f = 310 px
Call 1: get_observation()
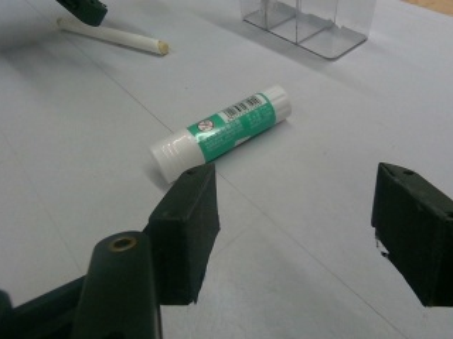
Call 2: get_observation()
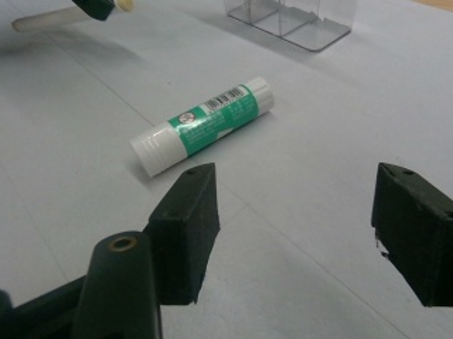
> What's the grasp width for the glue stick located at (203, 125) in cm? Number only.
2.4
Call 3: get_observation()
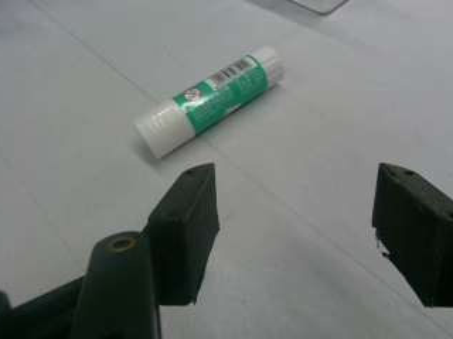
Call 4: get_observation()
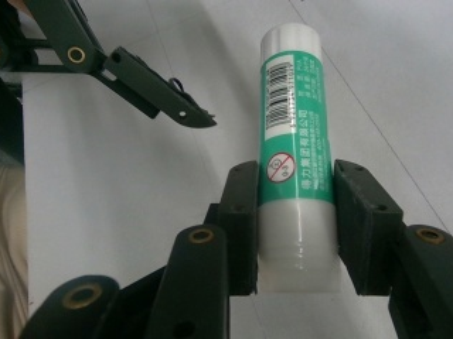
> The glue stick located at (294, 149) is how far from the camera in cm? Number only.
8.3
